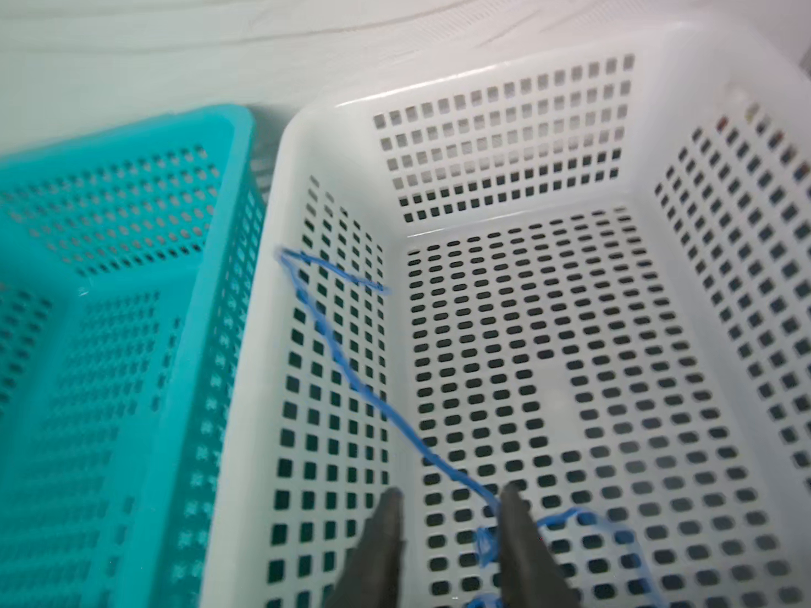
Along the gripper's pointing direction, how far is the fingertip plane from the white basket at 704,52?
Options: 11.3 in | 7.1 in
7.1 in
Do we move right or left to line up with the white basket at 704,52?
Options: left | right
right
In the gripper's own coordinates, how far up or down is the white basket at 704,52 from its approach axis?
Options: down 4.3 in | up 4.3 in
up 4.3 in
